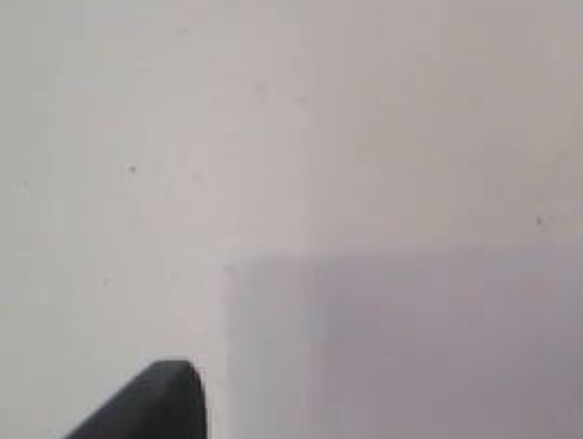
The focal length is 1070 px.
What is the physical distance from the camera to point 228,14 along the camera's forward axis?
16.0 cm

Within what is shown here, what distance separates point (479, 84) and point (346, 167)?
0.02m

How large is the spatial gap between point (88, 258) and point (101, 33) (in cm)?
3.4

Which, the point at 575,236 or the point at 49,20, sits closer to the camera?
the point at 575,236

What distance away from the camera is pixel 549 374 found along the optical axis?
148mm

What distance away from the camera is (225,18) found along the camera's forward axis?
0.524 ft

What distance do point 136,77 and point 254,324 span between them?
0.04 metres

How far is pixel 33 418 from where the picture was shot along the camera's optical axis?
170 mm

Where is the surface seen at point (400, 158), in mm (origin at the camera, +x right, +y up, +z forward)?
(15, 9, 153)

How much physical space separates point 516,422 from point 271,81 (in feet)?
0.20

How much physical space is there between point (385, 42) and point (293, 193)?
0.084 ft

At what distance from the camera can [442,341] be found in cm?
15.2

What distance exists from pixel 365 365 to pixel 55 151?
2.22 inches

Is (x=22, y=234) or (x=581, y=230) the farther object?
(x=22, y=234)

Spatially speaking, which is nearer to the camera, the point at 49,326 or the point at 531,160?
the point at 531,160

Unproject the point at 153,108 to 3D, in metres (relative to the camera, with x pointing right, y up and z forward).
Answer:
(-0.020, 0.017, 0.163)

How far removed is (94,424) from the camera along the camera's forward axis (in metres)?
0.10

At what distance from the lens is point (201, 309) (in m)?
0.16

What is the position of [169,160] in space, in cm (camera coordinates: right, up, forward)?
(-1.8, 0.9, 16.3)

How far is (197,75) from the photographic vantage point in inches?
6.35

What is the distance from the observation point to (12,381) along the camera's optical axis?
17.0 centimetres
